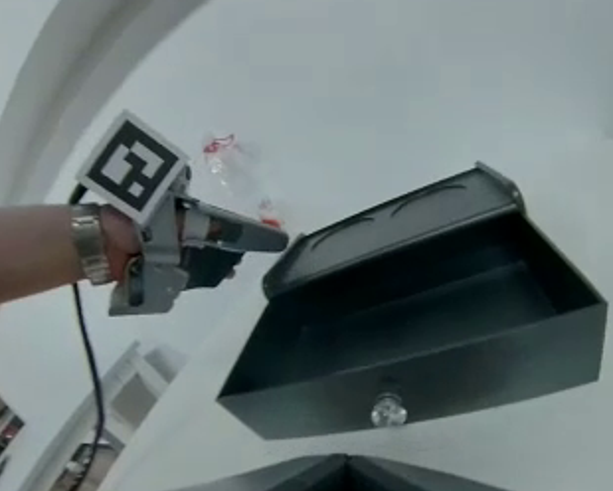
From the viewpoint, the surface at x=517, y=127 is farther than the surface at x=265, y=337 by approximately 0.21 m.
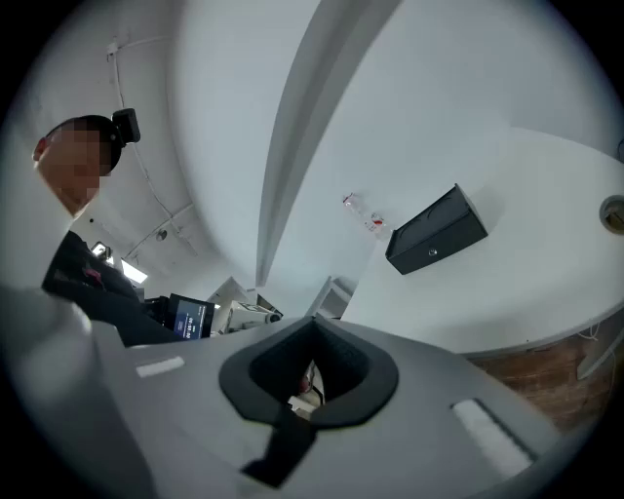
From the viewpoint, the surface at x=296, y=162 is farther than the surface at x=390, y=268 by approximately 0.28 m.
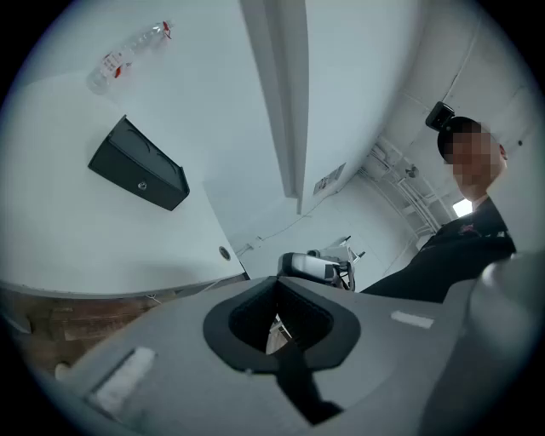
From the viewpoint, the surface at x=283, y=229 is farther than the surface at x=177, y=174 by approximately 1.72 m.
